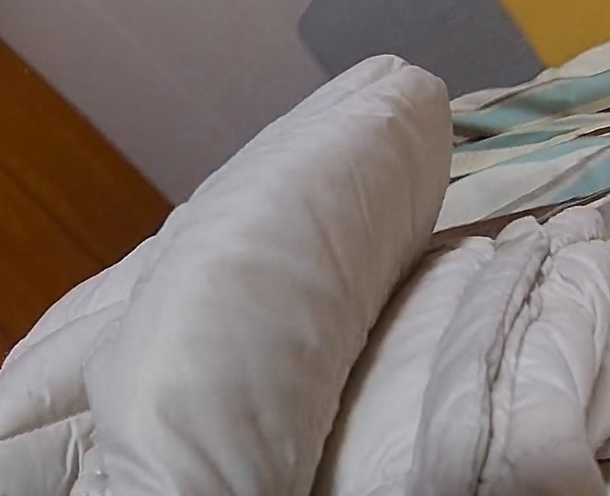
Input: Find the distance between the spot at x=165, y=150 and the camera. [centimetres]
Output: Approximately 166 centimeters.
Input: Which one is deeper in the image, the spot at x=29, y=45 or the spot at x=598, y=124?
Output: Looks like the spot at x=29, y=45.
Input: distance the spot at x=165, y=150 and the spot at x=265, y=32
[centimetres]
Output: Around 61 centimeters, point to point.
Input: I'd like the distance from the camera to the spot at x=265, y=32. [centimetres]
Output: About 126 centimeters from the camera.
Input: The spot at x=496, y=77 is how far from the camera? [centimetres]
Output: Maybe 78 centimeters.
